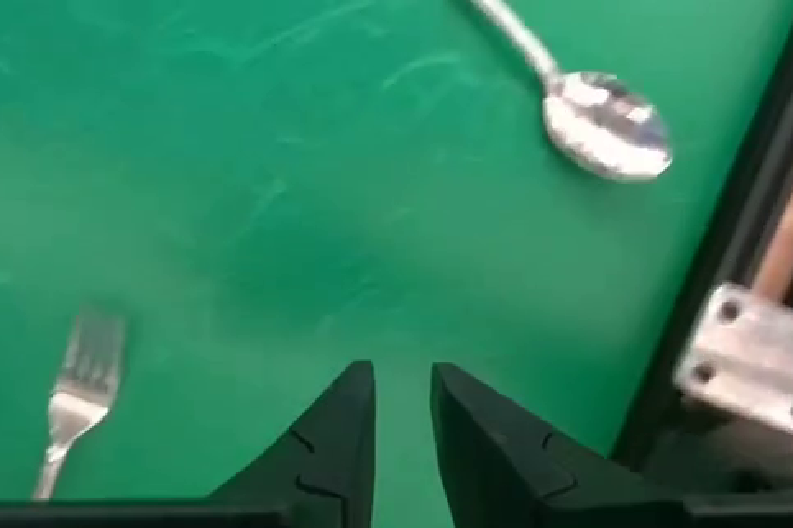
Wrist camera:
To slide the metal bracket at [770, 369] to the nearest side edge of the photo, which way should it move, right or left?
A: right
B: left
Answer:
A: right
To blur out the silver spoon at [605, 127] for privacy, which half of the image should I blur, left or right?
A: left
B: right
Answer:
B: right
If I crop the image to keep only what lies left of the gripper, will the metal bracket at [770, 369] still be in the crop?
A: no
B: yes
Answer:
A: no
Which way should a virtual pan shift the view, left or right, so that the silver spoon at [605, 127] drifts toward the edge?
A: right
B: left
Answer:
B: left
